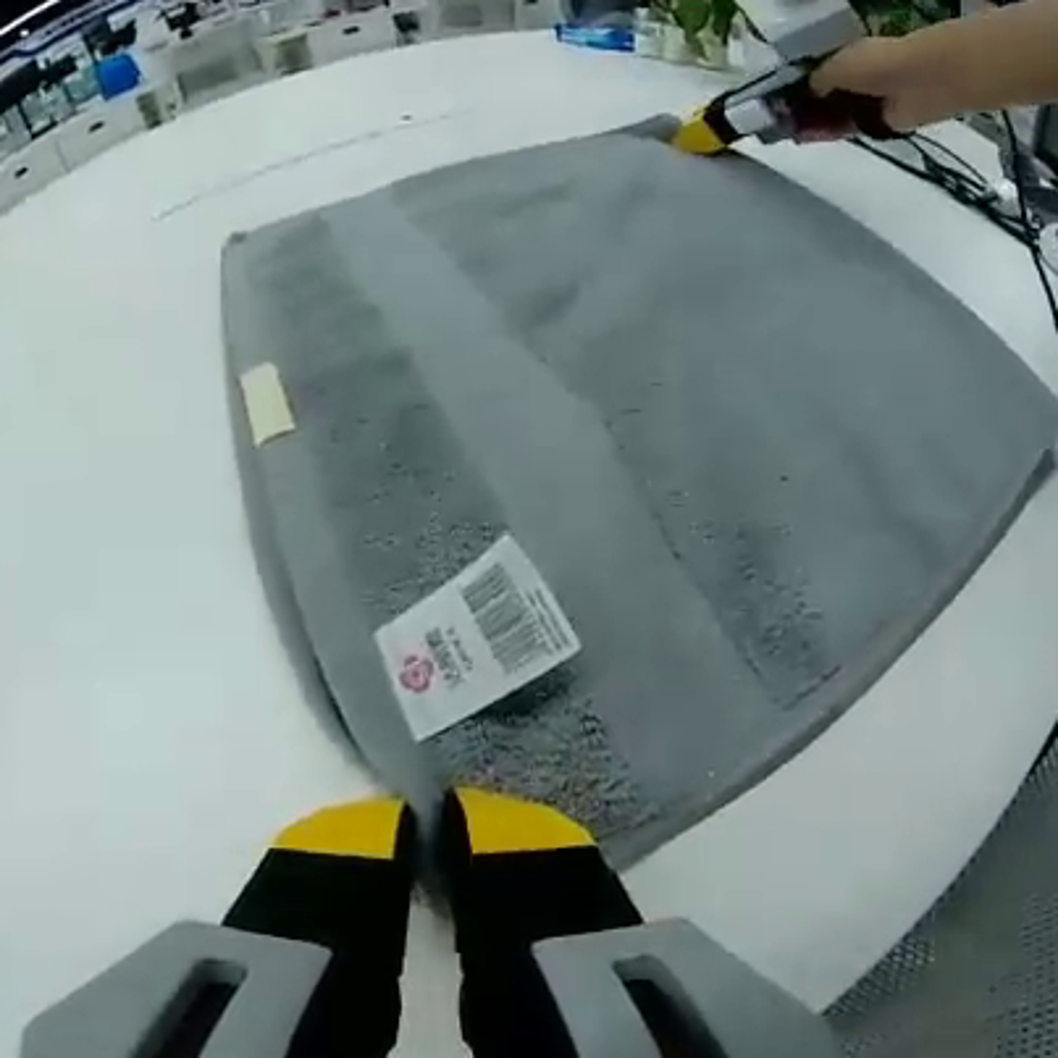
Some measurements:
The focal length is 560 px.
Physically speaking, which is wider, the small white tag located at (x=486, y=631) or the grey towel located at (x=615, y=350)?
the grey towel

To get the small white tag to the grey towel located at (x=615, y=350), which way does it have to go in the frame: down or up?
up

